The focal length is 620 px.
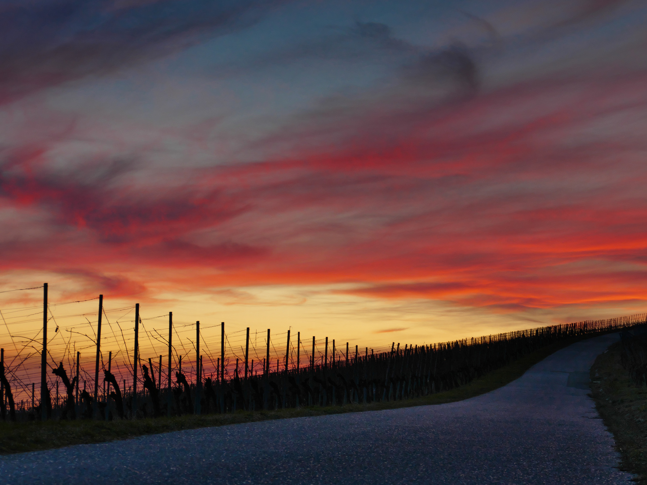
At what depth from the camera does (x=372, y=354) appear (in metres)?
47.5

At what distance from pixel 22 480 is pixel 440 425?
1167 cm

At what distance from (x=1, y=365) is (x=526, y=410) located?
60.4 ft

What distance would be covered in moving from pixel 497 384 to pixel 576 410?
683 inches

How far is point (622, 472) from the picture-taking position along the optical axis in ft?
39.7

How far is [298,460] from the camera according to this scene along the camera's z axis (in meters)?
11.3

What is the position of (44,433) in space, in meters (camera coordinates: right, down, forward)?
(-5.69, 3.90, 12.55)

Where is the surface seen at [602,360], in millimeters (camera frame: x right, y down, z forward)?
(24585, 10435, 55330)

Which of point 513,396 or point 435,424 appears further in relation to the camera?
point 513,396

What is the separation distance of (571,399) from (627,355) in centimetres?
2253

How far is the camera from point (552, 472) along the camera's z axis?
38.4 feet

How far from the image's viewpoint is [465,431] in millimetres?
16591

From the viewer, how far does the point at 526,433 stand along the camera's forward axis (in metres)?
16.8

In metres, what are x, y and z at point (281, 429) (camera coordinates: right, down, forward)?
(-1.04, 4.64, 15.37)

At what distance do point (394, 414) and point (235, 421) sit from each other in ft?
18.7

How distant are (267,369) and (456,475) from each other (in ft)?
86.1

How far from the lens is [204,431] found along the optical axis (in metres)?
14.9

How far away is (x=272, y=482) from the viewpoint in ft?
31.5

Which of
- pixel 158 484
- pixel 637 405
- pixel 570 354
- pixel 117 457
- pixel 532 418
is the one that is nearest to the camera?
pixel 158 484

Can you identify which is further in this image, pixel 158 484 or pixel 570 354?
pixel 570 354

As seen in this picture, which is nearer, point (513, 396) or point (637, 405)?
point (637, 405)

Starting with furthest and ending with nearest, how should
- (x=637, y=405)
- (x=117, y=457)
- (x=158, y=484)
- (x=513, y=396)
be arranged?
(x=513, y=396)
(x=637, y=405)
(x=117, y=457)
(x=158, y=484)

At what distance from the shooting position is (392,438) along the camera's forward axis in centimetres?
1452
